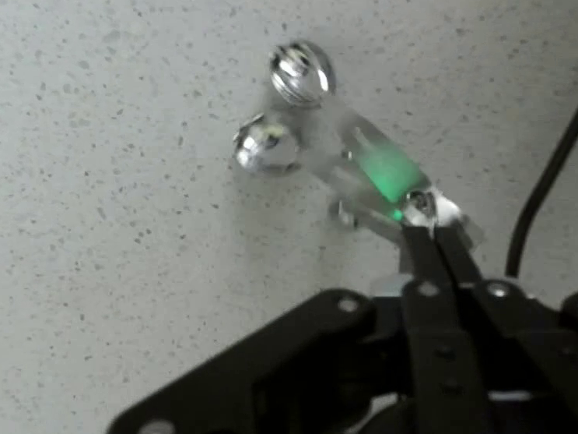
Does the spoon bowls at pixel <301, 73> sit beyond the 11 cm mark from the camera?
yes
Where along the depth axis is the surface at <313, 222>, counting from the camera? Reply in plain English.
30.7 cm from the camera.
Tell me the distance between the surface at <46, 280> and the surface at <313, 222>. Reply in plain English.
I'd say 14.3 cm.
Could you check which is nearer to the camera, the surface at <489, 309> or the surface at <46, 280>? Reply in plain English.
It looks like the surface at <489, 309> is nearer.
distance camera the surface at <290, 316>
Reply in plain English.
Its depth is about 11.7 cm.
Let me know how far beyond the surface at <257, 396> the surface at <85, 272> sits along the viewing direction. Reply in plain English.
It's 21.3 cm deeper.
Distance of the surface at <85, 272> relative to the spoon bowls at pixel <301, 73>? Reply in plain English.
~15.5 cm
